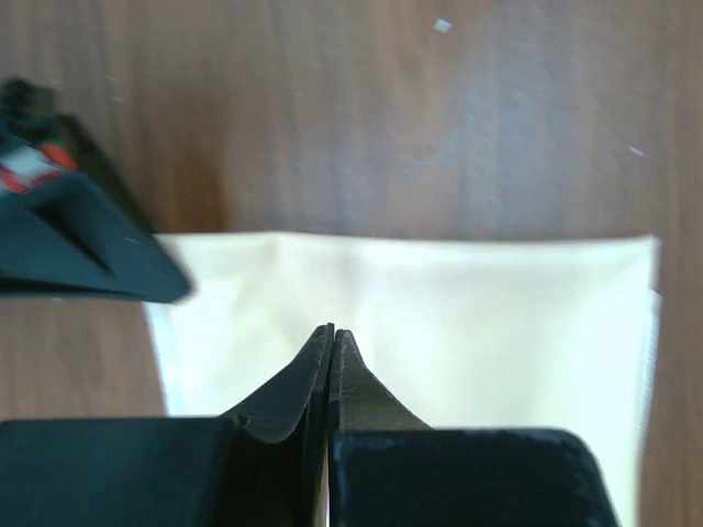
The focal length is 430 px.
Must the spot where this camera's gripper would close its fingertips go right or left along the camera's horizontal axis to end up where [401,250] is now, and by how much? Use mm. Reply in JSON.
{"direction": "right", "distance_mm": 30}

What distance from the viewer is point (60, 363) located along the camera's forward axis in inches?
9.75

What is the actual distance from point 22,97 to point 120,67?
86 mm

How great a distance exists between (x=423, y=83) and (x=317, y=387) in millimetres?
172

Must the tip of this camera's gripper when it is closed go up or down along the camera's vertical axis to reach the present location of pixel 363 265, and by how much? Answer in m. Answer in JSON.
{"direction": "up", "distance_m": 0.025}

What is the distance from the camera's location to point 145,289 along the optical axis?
0.620 feet

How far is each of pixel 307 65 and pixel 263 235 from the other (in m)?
0.09

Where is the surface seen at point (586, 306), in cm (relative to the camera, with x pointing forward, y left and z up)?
(21.2, -11.3, -2.0)

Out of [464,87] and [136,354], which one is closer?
[464,87]

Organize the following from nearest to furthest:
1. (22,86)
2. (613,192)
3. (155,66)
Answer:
(22,86), (613,192), (155,66)

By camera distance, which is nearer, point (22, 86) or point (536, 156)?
point (22, 86)

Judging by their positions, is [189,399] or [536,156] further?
[189,399]

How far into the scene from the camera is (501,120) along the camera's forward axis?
0.21 meters

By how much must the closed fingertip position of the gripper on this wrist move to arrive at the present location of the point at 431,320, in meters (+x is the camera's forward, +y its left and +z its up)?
(0.069, -0.045, -0.002)

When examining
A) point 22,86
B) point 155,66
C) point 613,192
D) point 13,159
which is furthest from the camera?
point 155,66

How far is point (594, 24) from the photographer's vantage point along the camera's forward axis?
201 mm

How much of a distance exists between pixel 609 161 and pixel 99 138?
10.49 inches

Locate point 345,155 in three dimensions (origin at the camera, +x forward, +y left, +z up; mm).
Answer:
(219, 7, 57)

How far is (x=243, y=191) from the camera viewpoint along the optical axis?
0.745 ft

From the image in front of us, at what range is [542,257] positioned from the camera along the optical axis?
0.21 metres

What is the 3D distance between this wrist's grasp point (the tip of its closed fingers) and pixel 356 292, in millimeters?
76

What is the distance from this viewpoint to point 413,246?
0.22m

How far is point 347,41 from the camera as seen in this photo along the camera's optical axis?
0.704 ft

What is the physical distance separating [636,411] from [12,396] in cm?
34.9

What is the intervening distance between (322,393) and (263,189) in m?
0.16

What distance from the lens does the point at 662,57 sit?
19.9 centimetres

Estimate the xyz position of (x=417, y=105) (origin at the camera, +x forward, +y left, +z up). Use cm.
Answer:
(21.3, -3.0, 8.1)
